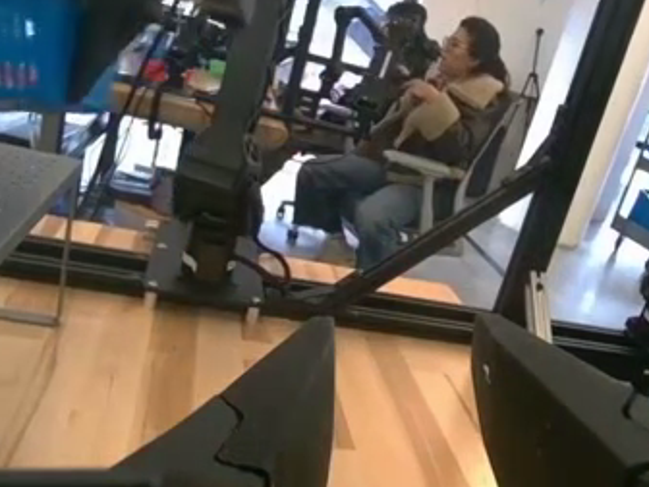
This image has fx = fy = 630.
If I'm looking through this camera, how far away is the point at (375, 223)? About 2.30 metres.
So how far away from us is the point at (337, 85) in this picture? Roughly 2.61 metres from the viewpoint.
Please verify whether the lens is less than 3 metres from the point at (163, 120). yes
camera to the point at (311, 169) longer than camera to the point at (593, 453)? yes
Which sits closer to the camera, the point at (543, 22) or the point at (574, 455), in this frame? Looks like the point at (574, 455).
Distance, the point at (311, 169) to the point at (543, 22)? It comes to 2.54 metres.
